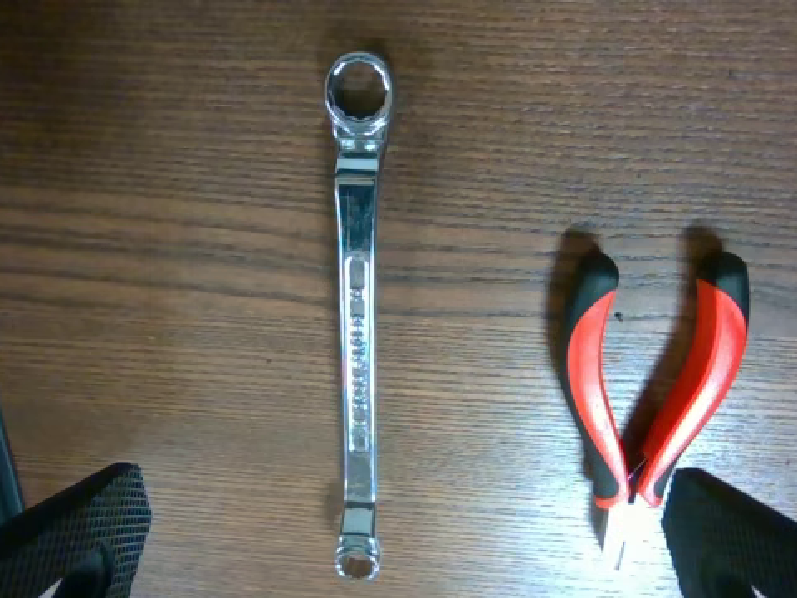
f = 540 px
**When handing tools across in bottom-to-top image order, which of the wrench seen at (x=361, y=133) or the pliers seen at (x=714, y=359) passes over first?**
the pliers

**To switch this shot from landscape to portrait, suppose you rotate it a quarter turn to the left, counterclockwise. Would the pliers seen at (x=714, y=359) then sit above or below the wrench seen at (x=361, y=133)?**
above

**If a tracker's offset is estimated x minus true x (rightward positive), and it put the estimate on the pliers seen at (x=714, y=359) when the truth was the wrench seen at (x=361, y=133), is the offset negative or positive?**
positive

